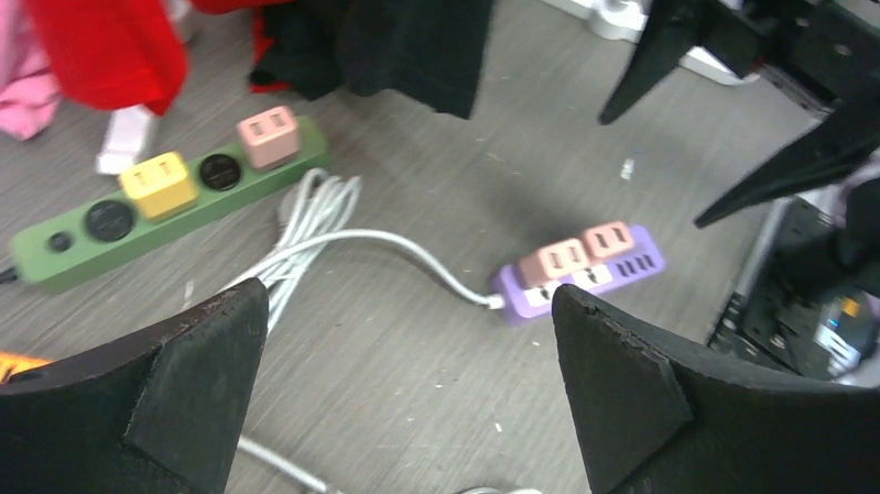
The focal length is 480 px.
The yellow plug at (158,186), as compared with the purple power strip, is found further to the left in the image.
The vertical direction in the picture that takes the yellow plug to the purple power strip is down.
